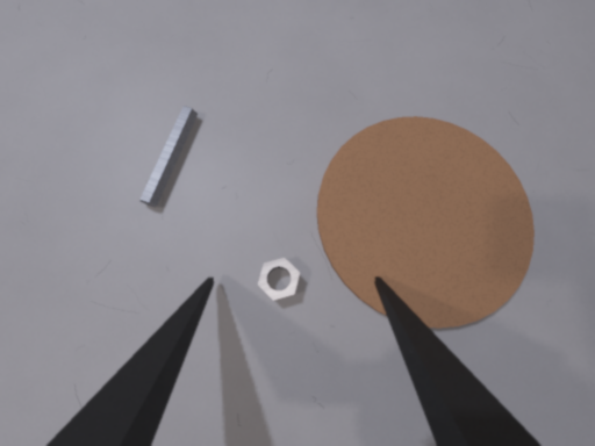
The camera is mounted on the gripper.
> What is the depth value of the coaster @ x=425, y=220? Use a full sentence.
Looking through the camera, the coaster @ x=425, y=220 is about 5.4 inches away.
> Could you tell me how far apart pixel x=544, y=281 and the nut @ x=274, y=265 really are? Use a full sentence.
A straight line from pixel x=544, y=281 to the nut @ x=274, y=265 would be 5.0 inches long.
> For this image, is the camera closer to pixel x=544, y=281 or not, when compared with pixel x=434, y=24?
Yes.
